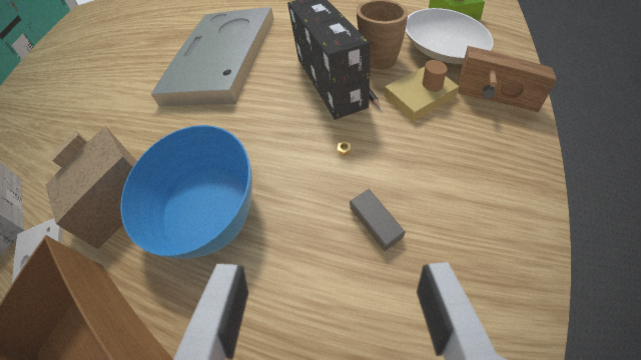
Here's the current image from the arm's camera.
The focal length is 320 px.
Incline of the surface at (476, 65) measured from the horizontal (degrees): 90
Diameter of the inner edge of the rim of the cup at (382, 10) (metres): 0.052
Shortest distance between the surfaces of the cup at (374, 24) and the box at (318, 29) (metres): 0.025
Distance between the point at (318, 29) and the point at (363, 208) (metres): 0.181
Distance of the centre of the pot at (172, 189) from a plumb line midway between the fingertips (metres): 0.172
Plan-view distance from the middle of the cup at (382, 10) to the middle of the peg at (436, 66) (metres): 0.087
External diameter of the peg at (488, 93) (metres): 0.014
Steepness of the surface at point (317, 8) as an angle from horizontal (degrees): 0
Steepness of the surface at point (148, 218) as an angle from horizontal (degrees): 68
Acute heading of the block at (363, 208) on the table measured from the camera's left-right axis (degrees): 57
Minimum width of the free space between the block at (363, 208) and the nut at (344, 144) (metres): 0.052
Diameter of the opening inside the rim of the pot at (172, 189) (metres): 0.128
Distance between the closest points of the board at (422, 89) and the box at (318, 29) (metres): 0.025
